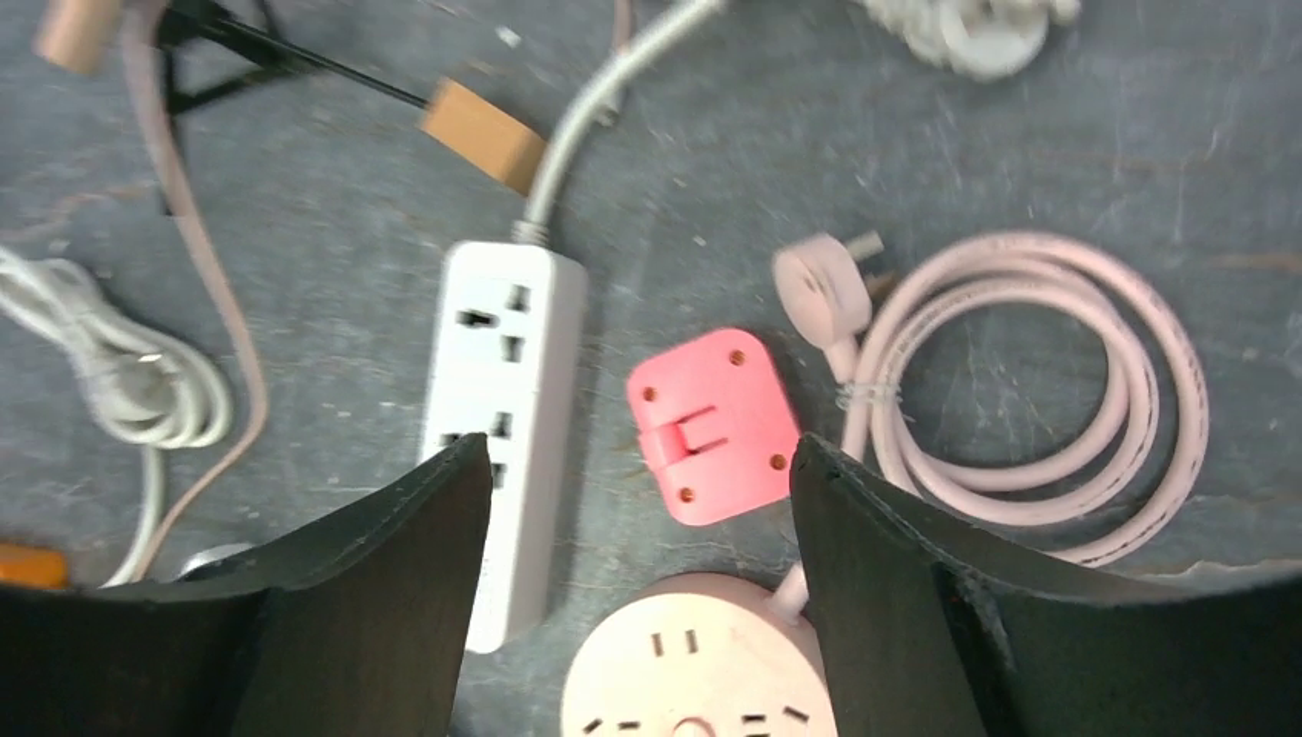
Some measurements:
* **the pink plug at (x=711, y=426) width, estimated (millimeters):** 58
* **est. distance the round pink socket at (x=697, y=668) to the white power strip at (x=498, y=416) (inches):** 4.6
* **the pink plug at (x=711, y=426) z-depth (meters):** 0.242
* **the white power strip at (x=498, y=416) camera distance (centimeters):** 25.8
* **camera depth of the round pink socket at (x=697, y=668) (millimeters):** 226
